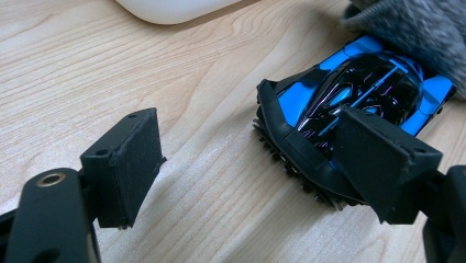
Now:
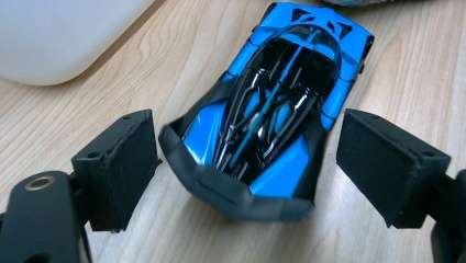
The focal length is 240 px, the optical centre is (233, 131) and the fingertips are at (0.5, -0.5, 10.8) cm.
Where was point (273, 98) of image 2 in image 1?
[364, 97]
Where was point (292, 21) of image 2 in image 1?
[383, 50]
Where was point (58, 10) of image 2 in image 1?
out of view
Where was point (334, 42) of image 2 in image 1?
[419, 79]
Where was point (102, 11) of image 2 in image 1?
out of view
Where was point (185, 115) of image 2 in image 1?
[279, 81]
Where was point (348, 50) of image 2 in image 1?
[431, 90]
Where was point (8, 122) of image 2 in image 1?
[100, 38]
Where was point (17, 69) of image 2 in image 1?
out of view
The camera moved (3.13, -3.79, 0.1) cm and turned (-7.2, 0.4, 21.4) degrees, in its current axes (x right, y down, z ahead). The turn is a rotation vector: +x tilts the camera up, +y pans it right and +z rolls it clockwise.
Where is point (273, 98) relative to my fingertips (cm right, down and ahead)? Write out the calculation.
Match in image 1: (364, 97)
Lens distortion: small
Corrected for the turn = (364, 97) rotated by (7.2, -0.4, -21.4) degrees = (339, 19)
Shift in y = 19 − 98 = -79 px
Pixels from centre = 19 − 131 = -112 px
Depth = (focal length × move down − pixels from centre × move ahead) / shift = (240 × (-3.79) − (-112) × 0.1) / (-79) = (-909.6 − (-11.2)) / (-79) = -898.4 / (-79) = 11.4 cm
Right of the camera = (x − centre x) × depth / focal length = (273 − 233) × 11.4 / 240 = 1.9 cm
Down from the camera = (y − centre y) × depth / focal length = (98 − 131) × 11.4 / 240 = -1.6 cm
Offset = (right, down, depth) − fingertips = (1.9, -1.6, 11.4) − (0.5, -0.5, 10.8) = (1.4, -1.1, 0.6) cm
If I closed now, would that point be between the fingertips? maybe
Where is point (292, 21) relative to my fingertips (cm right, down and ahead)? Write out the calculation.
Match in image 1: (383, 50)
Lens distortion: small
Corrected for the turn = (383, 50) rotated by (7.2, -0.4, -21.4) degrees = (343, -38)
Shift in y = -38 − 21 = -59 px
Pixels from centre = -38 − 131 = -169 px
Depth = (focal length × move down − pixels from centre × move ahead) / shift = (240 × (-3.79) − (-169) × 0.1) / (-59) = (-909.6 − (-16.9)) / (-59) = -892.7 / (-59) = 15.1 cm
Right of the camera = (x − centre x) × depth / focal length = (292 − 233) × 15.1 / 240 = 3.7 cm
Down from the camera = (y − centre y) × depth / focal length = (21 − 131) × 15.1 / 240 = -6.9 cm
Offset = (right, down, depth) − fingertips = (3.7, -6.9, 15.1) − (0.5, -0.5, 10.8) = (3.2, -6.4, 4.3) cm
If I closed now, would that point be between the fingertips? no
